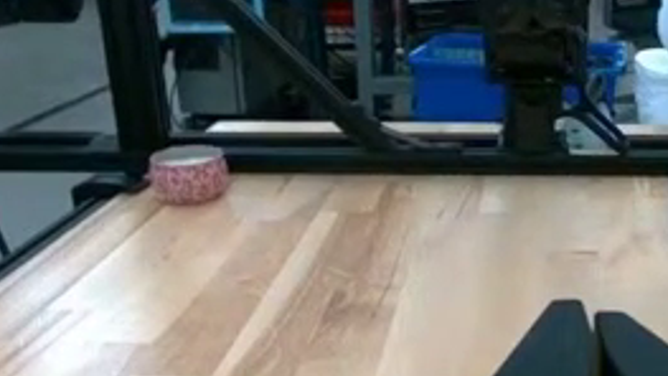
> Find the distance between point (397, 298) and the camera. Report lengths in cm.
approximately 53.3 centimeters
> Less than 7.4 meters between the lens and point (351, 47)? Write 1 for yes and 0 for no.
1
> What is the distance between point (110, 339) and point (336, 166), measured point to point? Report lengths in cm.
approximately 31.3 centimeters
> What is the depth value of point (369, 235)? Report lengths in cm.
approximately 63.9 centimeters
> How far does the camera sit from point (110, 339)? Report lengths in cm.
approximately 51.8 centimeters
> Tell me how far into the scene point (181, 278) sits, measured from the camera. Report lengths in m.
approximately 0.591 meters
